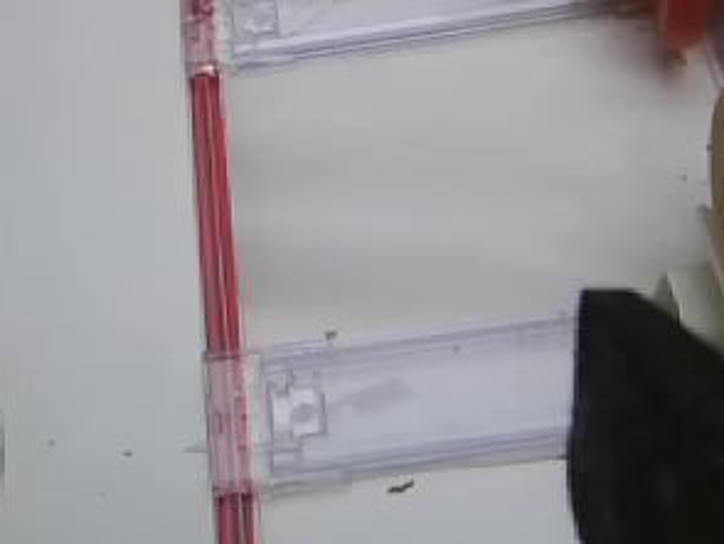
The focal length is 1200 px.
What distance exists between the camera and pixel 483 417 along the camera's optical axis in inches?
13.36

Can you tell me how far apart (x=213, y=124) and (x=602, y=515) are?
28.4cm

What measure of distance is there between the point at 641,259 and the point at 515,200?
0.128ft

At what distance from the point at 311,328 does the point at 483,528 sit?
0.071 m

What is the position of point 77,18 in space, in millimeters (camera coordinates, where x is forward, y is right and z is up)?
(405, -98, 87)

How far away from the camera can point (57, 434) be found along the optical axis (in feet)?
1.130

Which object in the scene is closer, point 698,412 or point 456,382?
point 698,412

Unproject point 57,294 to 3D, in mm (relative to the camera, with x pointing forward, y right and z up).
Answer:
(362, -91, -7)

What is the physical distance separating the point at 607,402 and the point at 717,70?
0.958ft

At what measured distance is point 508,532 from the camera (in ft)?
1.075

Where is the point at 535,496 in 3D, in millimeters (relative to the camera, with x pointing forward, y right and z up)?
(331, 45, -57)

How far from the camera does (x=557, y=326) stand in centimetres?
34.9

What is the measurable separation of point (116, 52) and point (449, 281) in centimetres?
13.8

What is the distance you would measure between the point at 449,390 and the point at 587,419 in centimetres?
22.6

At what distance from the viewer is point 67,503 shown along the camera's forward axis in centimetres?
33.7

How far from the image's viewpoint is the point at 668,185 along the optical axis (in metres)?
0.365

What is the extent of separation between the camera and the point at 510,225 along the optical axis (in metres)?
0.362

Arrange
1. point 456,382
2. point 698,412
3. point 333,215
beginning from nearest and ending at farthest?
point 698,412
point 456,382
point 333,215

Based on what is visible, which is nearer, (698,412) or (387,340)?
(698,412)

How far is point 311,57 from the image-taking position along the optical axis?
39.2 centimetres

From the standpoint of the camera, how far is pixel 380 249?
14.23 inches

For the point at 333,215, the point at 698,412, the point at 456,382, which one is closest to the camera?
the point at 698,412
